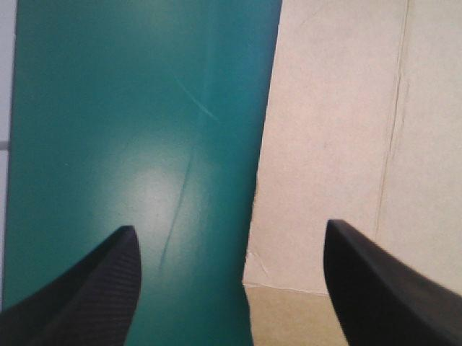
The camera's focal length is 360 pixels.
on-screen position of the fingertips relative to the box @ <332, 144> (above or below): below
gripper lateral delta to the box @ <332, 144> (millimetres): 84 to the right
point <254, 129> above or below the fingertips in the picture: above
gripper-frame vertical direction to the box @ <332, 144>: down
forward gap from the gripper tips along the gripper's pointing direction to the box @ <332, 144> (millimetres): 172
